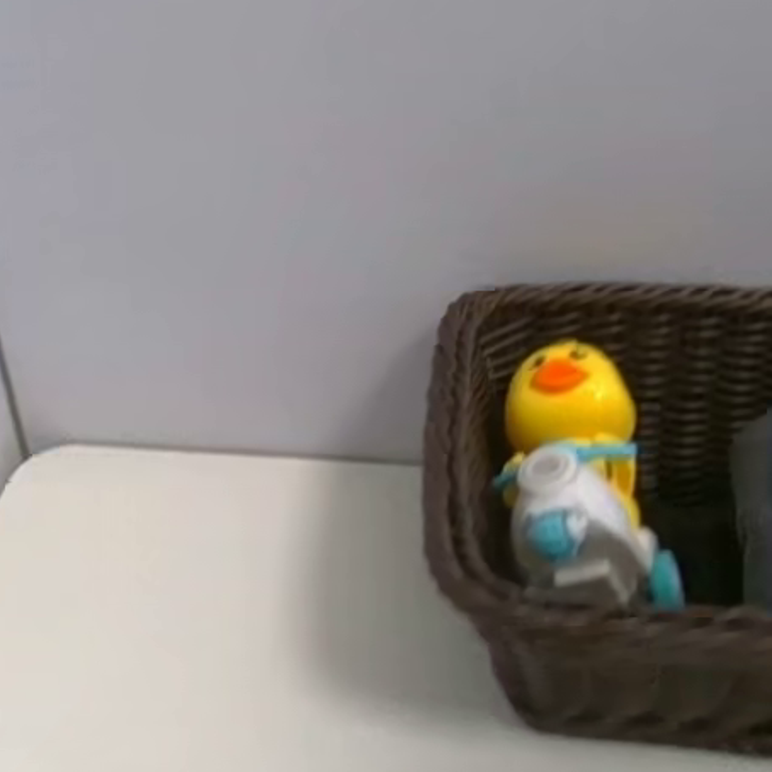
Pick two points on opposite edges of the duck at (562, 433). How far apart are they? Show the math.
Actual size ≈ 4.8 cm
Opposite edges: (507, 433), (633, 433)
Size in the image = 633 − 507 = 126 px
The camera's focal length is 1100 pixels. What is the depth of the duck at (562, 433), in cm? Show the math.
Depth = focal length × actual size ÷ size in the image = 1100 × 4.8 ÷ 126 = 41.9 cm
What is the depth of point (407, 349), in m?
0.517
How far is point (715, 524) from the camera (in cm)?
49.0
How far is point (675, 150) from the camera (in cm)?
43.7
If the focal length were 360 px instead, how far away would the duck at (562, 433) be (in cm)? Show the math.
Depth = focal length × actual size ÷ size in the image = 360 × 4.8 ÷ 126 = 13.7 cm
